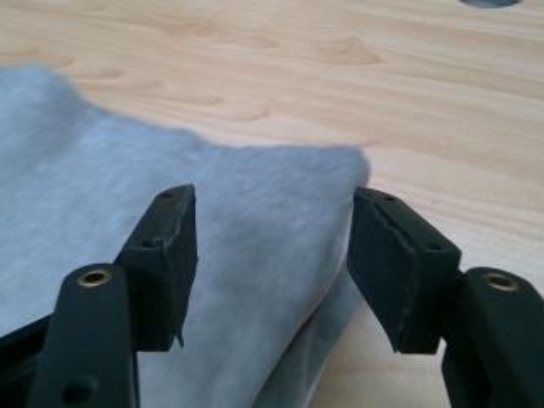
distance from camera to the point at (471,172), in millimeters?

187mm

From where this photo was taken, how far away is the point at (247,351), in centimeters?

14cm

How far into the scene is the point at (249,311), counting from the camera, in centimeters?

16cm

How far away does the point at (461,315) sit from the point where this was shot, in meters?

0.07m

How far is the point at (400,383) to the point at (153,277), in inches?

5in

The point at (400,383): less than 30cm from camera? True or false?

true

